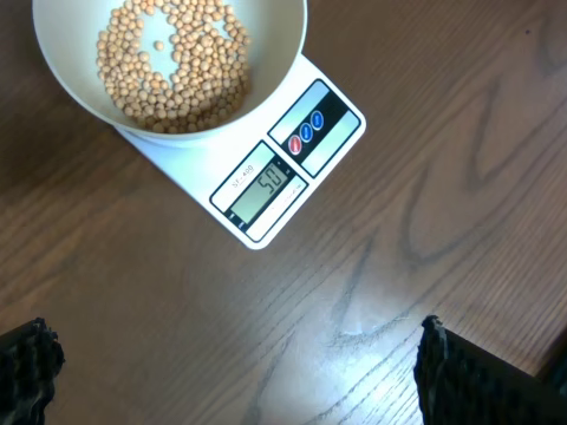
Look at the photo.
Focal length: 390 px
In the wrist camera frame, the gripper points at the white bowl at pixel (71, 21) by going up.
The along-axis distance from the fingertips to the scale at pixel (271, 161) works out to 23 cm.
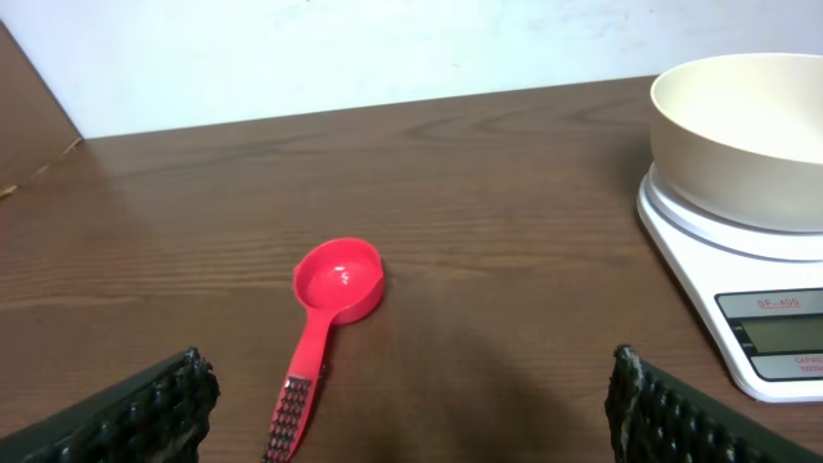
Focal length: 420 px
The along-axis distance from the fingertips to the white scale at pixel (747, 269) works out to 16 cm.
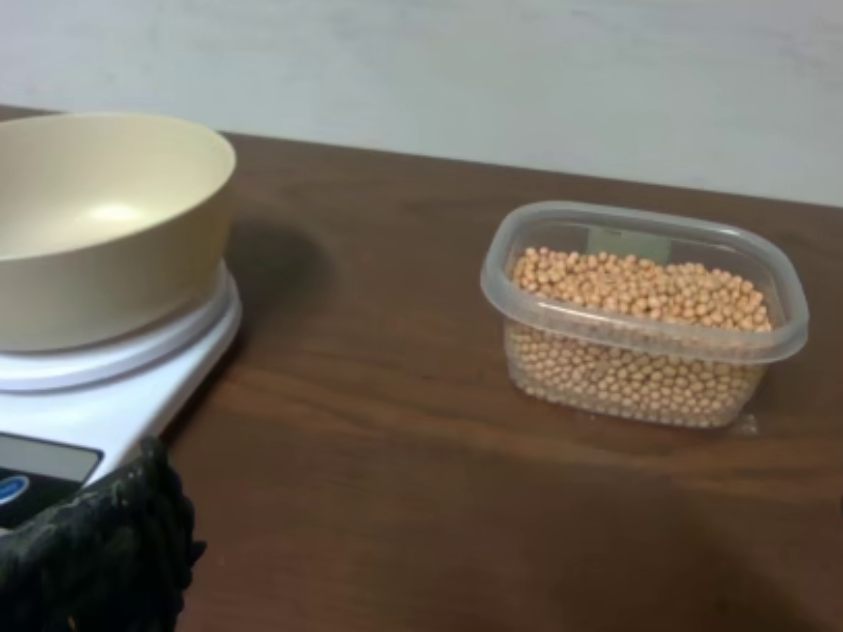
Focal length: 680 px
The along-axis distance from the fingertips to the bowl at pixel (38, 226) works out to 28 cm.
